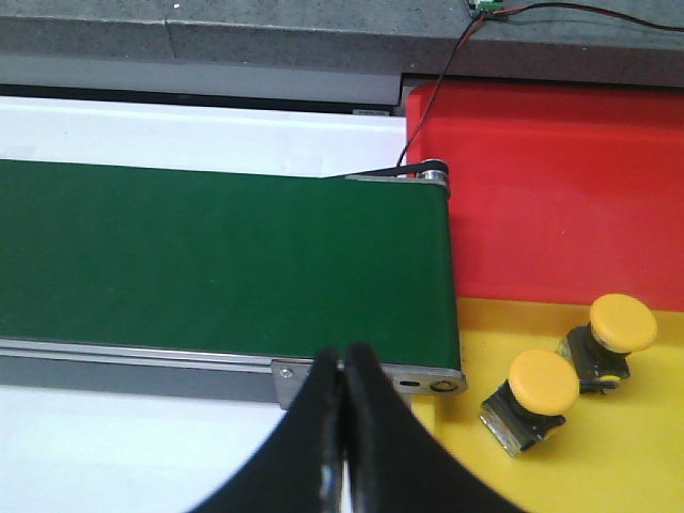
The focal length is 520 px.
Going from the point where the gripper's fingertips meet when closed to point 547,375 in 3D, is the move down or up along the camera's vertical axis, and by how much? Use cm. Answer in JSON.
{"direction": "down", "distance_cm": 4.1}

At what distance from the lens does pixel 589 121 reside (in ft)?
1.748

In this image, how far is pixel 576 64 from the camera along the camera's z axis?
48.3cm

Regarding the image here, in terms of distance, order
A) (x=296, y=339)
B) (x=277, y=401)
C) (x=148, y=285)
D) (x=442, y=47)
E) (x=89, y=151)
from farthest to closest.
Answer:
1. (x=89, y=151)
2. (x=442, y=47)
3. (x=277, y=401)
4. (x=148, y=285)
5. (x=296, y=339)

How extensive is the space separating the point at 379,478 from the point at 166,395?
33.5 centimetres

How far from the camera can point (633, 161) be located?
0.512m

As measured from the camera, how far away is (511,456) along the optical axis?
0.339 metres

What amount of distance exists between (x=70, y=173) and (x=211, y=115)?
0.189 metres

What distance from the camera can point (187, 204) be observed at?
384 millimetres

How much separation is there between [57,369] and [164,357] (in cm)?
9.3

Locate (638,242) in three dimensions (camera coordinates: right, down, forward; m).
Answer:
(0.250, -0.003, 0.451)

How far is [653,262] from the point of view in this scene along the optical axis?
43.7 centimetres

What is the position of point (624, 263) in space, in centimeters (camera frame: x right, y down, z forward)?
(23.1, 1.5, 43.6)

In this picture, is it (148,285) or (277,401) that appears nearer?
(148,285)

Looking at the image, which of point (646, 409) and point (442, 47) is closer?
point (646, 409)

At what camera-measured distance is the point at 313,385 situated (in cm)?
9.3

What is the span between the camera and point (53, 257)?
0.354m

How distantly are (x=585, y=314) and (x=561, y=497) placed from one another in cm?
12.4

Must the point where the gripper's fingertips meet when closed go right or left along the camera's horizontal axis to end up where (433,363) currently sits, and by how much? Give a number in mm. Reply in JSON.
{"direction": "right", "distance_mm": 51}

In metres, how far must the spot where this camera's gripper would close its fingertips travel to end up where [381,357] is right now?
0.197

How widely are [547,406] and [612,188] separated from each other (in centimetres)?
28.5

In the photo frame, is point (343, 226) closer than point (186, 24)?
Yes

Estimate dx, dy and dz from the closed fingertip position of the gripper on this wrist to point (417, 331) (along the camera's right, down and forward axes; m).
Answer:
(0.044, 0.021, 0.204)

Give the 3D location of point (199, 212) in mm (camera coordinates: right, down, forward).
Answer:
(-106, -24, 379)

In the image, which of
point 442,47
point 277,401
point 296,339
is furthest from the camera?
point 442,47

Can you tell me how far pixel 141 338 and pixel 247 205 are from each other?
0.119 metres

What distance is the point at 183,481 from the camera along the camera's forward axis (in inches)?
13.15
